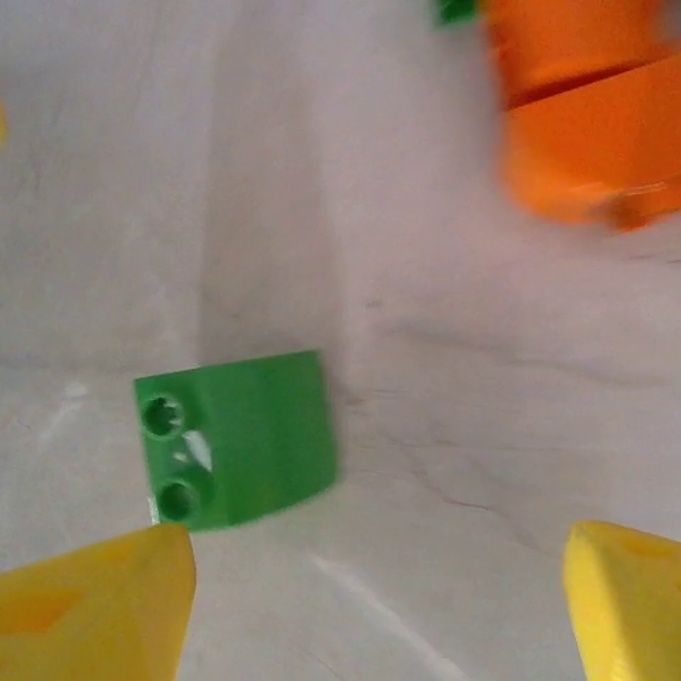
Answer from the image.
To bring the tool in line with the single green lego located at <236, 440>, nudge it left.
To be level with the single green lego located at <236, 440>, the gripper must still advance 2 cm.
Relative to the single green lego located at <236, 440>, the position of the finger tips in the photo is lower.
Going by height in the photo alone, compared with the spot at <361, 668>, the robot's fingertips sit higher.
